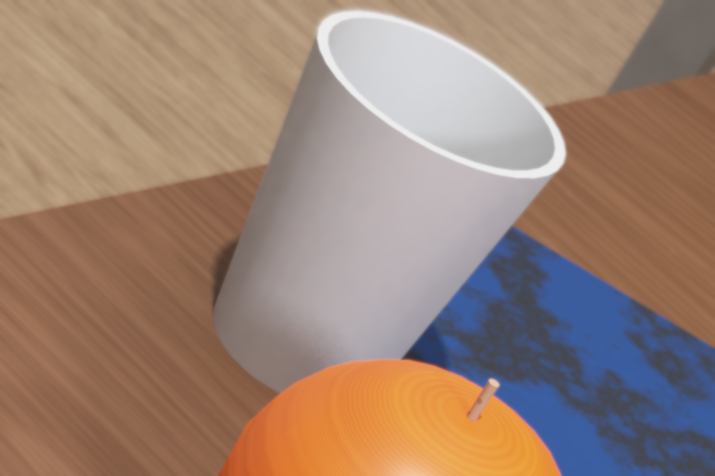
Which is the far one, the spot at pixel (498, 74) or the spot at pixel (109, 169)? The spot at pixel (109, 169).
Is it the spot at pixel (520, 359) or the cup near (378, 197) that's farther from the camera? The spot at pixel (520, 359).
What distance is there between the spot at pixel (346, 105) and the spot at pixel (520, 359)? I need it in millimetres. About 151 mm.
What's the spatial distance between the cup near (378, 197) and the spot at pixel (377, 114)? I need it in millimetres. About 22 mm.
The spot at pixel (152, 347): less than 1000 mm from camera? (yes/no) Yes.
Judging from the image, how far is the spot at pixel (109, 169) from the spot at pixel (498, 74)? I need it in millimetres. About 1902 mm.
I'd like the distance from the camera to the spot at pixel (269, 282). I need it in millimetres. About 514 mm.
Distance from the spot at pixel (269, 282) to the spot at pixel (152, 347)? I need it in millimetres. About 36 mm.
